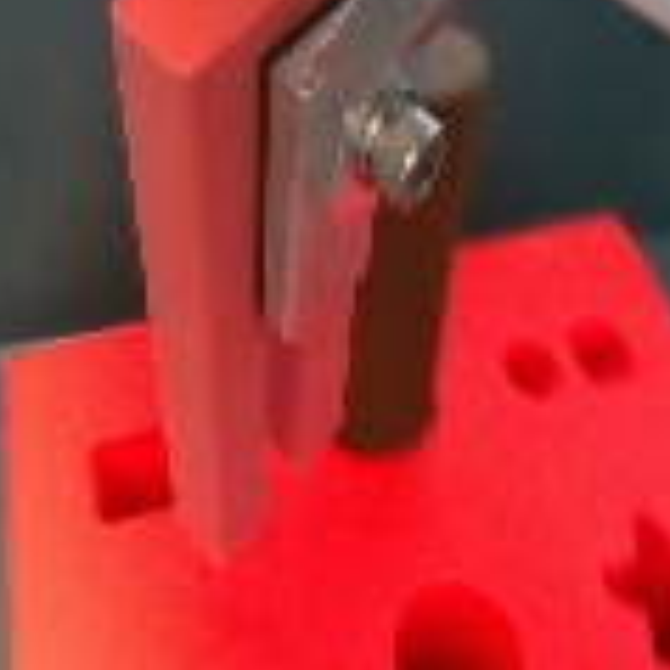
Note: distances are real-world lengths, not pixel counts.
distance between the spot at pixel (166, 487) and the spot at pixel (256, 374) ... 5.9 inches
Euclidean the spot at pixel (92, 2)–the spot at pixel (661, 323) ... 8.5 inches
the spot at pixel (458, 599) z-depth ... 10.2 inches
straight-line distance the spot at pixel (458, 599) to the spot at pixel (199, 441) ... 4.9 inches
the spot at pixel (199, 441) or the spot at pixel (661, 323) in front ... The spot at pixel (199, 441)
